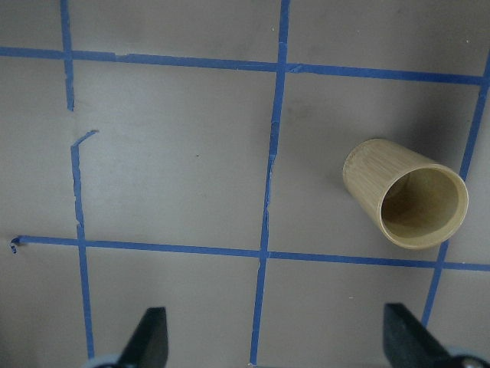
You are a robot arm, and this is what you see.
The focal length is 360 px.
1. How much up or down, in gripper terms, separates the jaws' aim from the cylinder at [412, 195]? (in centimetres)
Up 1.9 cm.
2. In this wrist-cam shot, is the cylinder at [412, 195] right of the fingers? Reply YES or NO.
YES.
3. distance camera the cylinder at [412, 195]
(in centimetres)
About 39.0 cm.
